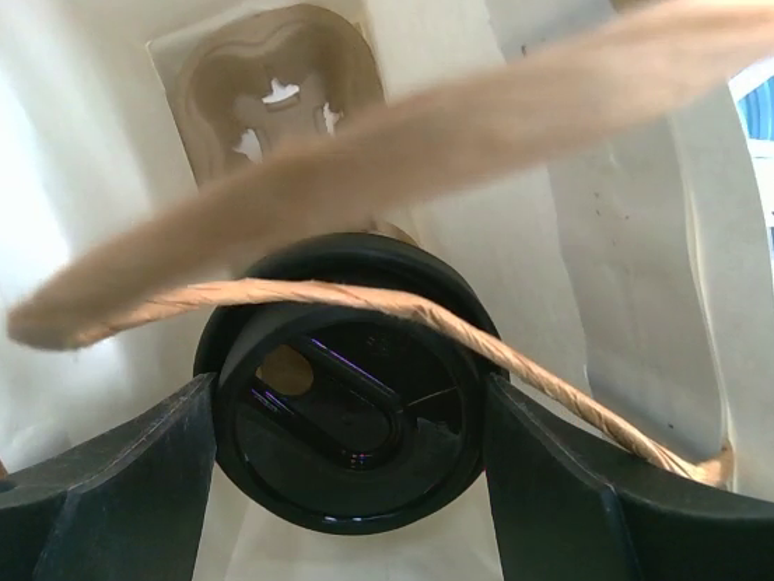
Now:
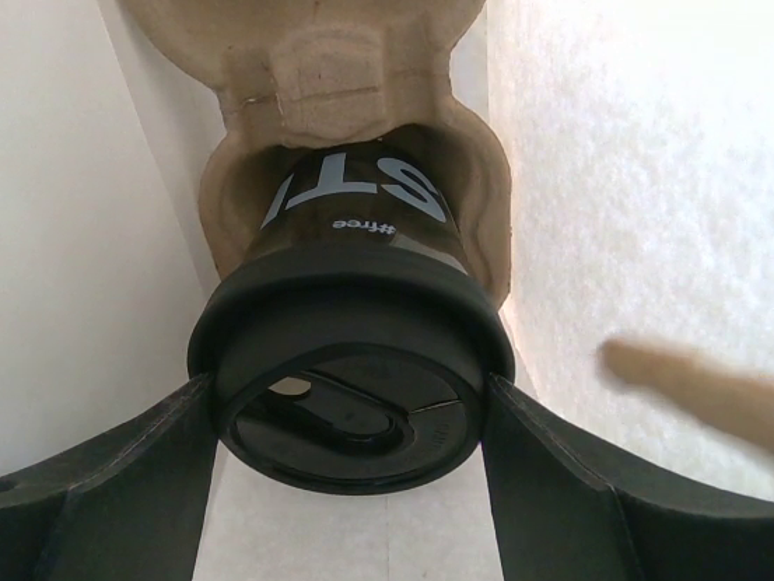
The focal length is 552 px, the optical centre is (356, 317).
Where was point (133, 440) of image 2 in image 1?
on the gripper
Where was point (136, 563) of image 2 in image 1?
on the gripper
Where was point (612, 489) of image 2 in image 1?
on the gripper
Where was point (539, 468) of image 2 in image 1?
on the gripper
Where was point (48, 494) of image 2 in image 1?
on the gripper
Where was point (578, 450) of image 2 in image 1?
on the gripper
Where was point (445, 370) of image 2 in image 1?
moved
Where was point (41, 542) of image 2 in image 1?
on the gripper
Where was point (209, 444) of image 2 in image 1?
on the gripper
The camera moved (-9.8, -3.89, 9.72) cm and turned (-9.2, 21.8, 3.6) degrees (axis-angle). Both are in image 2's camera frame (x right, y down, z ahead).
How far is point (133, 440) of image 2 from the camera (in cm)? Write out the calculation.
Same point in image 1: it moves with the camera, so can't triangulate
Depth by eye ≈ 9.6 cm
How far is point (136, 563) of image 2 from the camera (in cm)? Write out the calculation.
Same point in image 1: it moves with the camera, so can't triangulate
Depth by eye ≈ 9.1 cm
